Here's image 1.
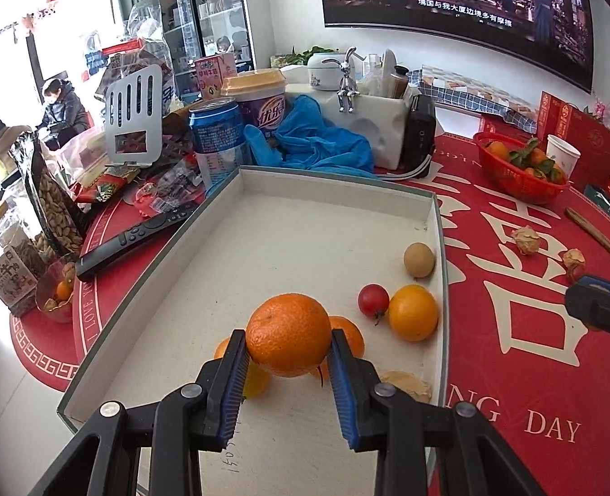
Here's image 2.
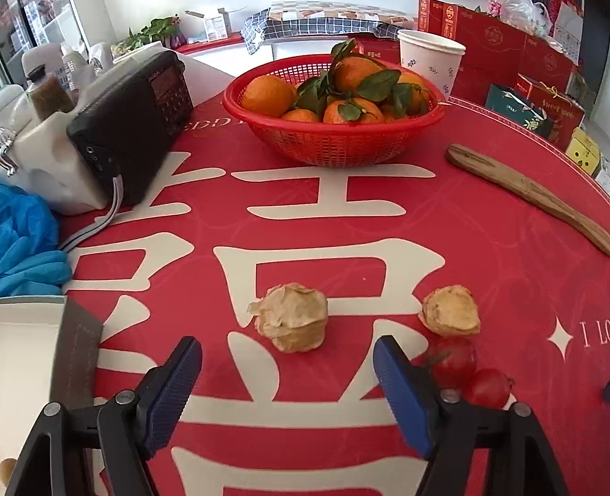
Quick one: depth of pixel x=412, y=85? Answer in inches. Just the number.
6.7
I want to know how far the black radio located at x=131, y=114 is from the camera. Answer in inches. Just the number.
6.4
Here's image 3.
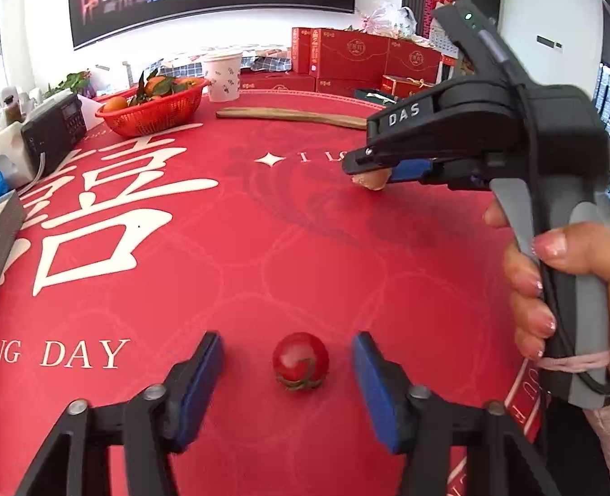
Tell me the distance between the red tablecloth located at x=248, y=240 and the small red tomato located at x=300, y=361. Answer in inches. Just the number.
3.8
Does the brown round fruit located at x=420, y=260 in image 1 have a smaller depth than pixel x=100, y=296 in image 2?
No
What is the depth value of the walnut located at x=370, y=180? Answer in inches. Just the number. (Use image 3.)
7.9
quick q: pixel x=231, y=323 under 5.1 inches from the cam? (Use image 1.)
No
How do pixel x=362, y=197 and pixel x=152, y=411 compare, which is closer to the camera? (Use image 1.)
pixel x=152, y=411
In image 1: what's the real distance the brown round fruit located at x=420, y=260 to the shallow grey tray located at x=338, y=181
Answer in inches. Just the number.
4.6
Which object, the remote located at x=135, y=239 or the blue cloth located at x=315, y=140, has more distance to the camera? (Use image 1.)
blue cloth
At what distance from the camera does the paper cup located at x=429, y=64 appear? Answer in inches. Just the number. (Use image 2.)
8.1
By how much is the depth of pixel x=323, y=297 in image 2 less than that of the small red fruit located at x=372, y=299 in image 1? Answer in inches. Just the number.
2.4
